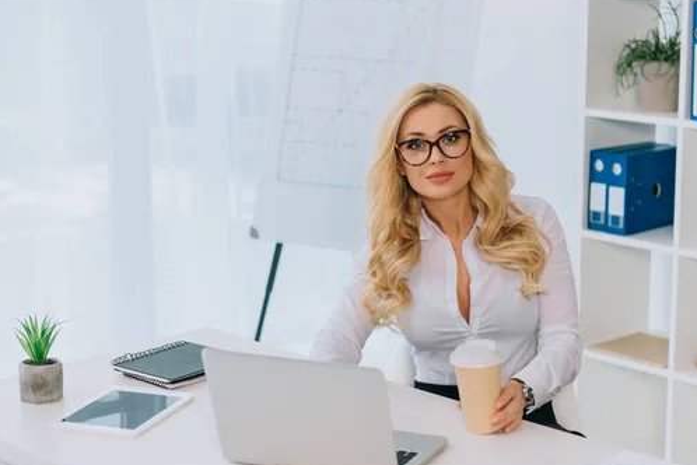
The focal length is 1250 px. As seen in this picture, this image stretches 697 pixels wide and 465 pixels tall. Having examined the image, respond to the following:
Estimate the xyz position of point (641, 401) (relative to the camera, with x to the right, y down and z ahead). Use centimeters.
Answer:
(90, 52, 383)

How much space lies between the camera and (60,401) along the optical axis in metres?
2.39

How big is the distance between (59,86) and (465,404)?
2.30 metres

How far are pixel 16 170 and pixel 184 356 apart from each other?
1606mm

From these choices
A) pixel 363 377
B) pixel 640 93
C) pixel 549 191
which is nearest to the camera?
pixel 363 377

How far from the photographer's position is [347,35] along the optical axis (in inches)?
152

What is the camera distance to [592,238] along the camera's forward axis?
369 centimetres

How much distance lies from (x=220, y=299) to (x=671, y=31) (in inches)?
75.1

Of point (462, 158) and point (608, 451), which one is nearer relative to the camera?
point (608, 451)

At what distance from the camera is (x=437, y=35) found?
12.2 feet

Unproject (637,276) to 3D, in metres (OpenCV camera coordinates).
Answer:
(0.89, 0.14, 3.85)

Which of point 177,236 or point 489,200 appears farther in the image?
point 177,236

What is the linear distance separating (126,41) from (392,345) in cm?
172

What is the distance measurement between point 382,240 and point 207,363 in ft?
2.29

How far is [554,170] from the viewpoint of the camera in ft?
14.5

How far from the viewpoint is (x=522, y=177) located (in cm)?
456

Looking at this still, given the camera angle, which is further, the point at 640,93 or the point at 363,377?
the point at 640,93

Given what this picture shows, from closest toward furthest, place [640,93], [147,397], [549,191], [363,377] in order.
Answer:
[363,377]
[147,397]
[640,93]
[549,191]

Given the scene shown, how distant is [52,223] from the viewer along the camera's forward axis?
406 cm

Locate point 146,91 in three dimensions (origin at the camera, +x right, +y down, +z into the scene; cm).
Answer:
(-69, -48, 427)

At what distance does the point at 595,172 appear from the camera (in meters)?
3.63

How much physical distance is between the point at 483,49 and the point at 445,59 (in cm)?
90

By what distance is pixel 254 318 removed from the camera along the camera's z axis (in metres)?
4.78
